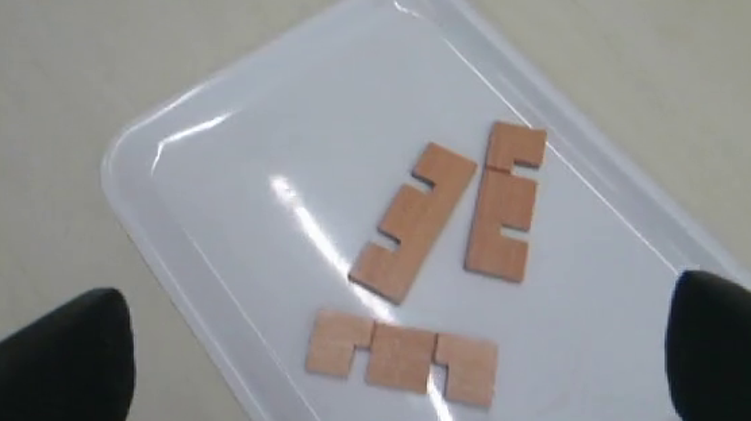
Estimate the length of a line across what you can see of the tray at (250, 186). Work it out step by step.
True size ≈ 19.7 cm
Edge pixels: (250, 415), (628, 163)
Size in the image = √((628 − 250)² + (415 − 163)²) = 454 px
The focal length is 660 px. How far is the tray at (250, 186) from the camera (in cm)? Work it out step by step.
Depth = focal length × true size ÷ size in the image = 660 × 19.7 ÷ 454 = 28.6 cm
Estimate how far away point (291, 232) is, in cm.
29.6
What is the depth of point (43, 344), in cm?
9.4
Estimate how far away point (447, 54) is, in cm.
33.8
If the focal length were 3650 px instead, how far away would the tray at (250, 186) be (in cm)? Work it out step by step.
Depth = focal length × true size ÷ size in the image = 3650 × 19.7 ÷ 454 = 158.4 cm
